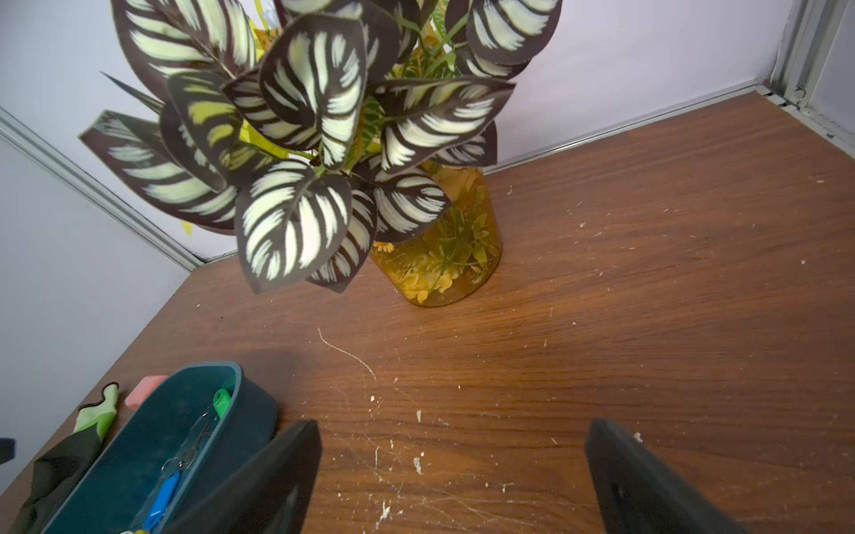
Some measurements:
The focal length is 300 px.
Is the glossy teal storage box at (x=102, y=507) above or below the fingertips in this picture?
Below.
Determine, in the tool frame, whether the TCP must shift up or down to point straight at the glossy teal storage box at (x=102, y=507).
Down.
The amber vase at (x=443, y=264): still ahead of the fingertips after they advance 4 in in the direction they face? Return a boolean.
True
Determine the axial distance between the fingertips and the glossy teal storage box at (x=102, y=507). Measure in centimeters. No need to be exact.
10 cm.
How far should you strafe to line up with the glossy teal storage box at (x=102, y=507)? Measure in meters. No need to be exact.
0.34 m left.
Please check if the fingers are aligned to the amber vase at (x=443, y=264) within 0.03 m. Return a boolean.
False
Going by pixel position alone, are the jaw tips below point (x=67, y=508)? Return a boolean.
False.
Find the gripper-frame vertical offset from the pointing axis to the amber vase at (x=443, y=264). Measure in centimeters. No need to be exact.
5 cm down.
